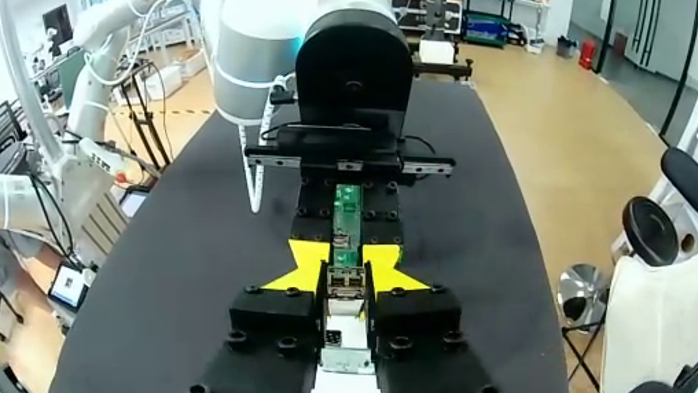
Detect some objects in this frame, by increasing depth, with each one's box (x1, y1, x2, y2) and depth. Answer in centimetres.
red trash can: [578, 40, 596, 70], 275.9 cm
cardboard box: [179, 49, 206, 81], 292.0 cm

